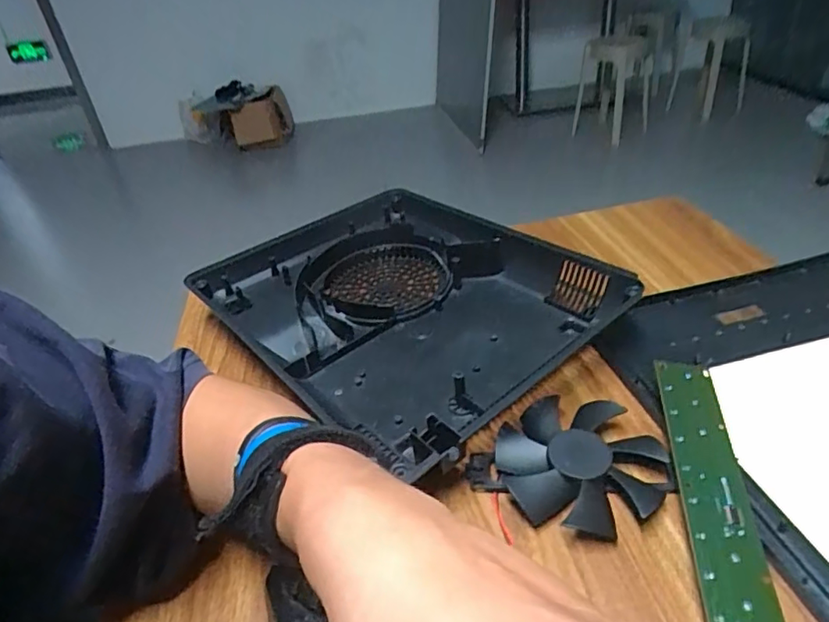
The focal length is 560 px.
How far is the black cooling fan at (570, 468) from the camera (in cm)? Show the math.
Endpoints: (465, 468), (672, 468)
True size ≈ 13.5 cm
Size in the image = 672 − 465 = 207 px
Distance = focal length × true size ÷ size in the image = 560 × 13.5 ÷ 207 = 36.5 cm
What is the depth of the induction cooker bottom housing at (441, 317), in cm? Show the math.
Endpoints: (396, 475), (633, 273)
True size ≈ 29.0 cm
Size in the image = √((633 − 396)² + (475 − 273)²) = 311 px
Distance = focal length × true size ÷ size in the image = 560 × 29.0 ÷ 311 = 52.2 cm
